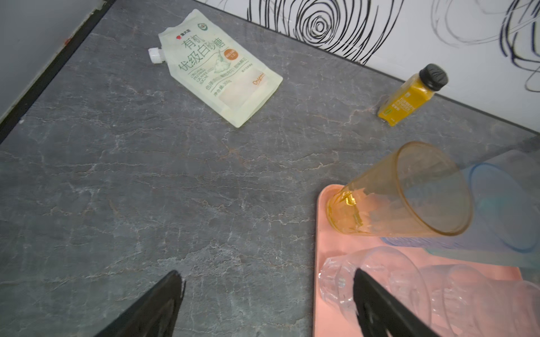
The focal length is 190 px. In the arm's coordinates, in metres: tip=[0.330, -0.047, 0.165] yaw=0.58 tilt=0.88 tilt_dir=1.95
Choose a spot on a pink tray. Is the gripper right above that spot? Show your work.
Pink tray: at (334, 243)
Where the gripper would land: (236, 264)
Error right in the image ≈ 0.140 m
Error up in the image ≈ 0.024 m
Image right, in the arm's axes = (cos(yaw), sin(yaw)) = (cos(0.58), sin(0.58)) = (0.836, 0.548)
Image up, in the arm's axes = (-sin(yaw), cos(yaw)) = (-0.548, 0.836)
Move = error right × image right + error up × image up = 0.140 × (0.836, 0.548) + 0.024 × (-0.548, 0.836) = (0.104, 0.097) m
Goal = tip + move = (0.330, -0.047) + (0.104, 0.097) = (0.434, 0.050) m
Length of the move = √(0.104² + 0.097²) = 0.142 m
Lined up (within 0.02 m)? 0.142 ≥ 0.02, so no
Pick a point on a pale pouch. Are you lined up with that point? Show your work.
Pale pouch: at (220, 72)
Where the gripper would land: (236, 264)
Error right in the image ≈ -0.046 m
Error up in the image ≈ 0.280 m
Image right, in the arm's axes = (cos(yaw), sin(yaw)) = (cos(0.58), sin(0.58)) = (0.836, 0.548)
Image up, in the arm's axes = (-sin(yaw), cos(yaw)) = (-0.548, 0.836)
Move = error right × image right + error up × image up = -0.046 × (0.836, 0.548) + 0.280 × (-0.548, 0.836) = (-0.192, 0.209) m
Goal = tip + move = (0.330, -0.047) + (-0.192, 0.209) = (0.138, 0.162) m
Length of the move = √((-0.192)² + 0.209²) = 0.284 m
Lined up (within 0.02 m)? 0.284 ≥ 0.02, so no
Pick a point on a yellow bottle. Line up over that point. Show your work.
Yellow bottle: at (426, 82)
Where the gripper would land: (236, 264)
Error right in the image ≈ 0.281 m
Error up in the image ≈ 0.251 m
Image right, in the arm's axes = (cos(yaw), sin(yaw)) = (cos(0.58), sin(0.58)) = (0.836, 0.548)
Image up, in the arm's axes = (-sin(yaw), cos(yaw)) = (-0.548, 0.836)
Move = error right × image right + error up × image up = 0.281 × (0.836, 0.548) + 0.251 × (-0.548, 0.836) = (0.097, 0.364) m
Goal = tip + move = (0.330, -0.047) + (0.097, 0.364) = (0.427, 0.317) m
Length of the move = √(0.097² + 0.364²) = 0.377 m
Lined up to begin with (within 0.02 m)? 0.377 ≥ 0.02, so no
